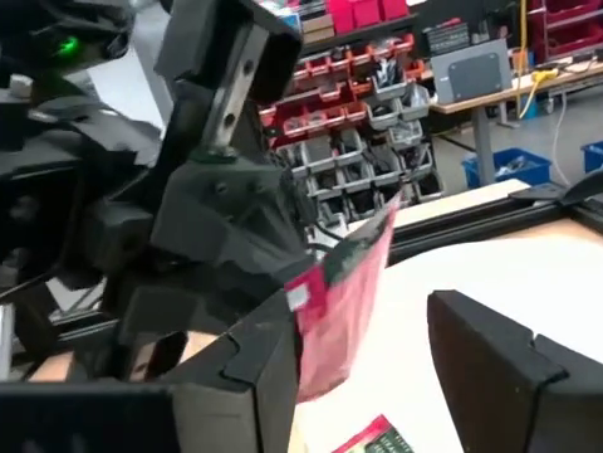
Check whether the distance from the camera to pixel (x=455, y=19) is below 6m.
Yes
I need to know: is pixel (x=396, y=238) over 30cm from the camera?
Yes
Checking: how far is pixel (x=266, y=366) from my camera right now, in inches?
I'd say 2.5in.
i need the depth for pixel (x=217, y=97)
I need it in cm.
14.2cm.
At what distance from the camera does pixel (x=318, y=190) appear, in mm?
I'd estimate 2184mm.
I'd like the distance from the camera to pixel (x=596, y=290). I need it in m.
0.356m.
